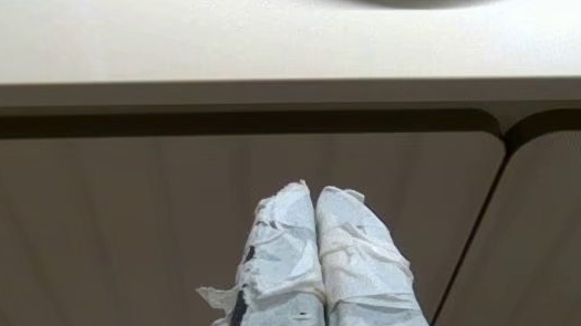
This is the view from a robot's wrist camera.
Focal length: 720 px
How far off is the surface at x=215, y=97 from the closed cabinet door at x=97, y=292? -> About 20.9 centimeters.
I'd like the distance from the camera to the closed cabinet door at x=97, y=292. -> About 49.9 centimeters.
Of the surface at x=215, y=97 and the surface at x=90, y=297, which one is farther from the camera? -> The surface at x=90, y=297.
Work out how far the surface at x=312, y=121 is from the surface at x=29, y=160. -> About 15.4 centimeters.
Compute the depth of the surface at x=200, y=128 in camera coordinates. -> About 38.0 centimeters.
Now determine: the surface at x=457, y=283 or the surface at x=312, y=121, which is farther from the camera? -> The surface at x=457, y=283.
Which is farther from the spot the photo was taken from, the surface at x=29, y=160 or the surface at x=510, y=321? -> The surface at x=510, y=321.
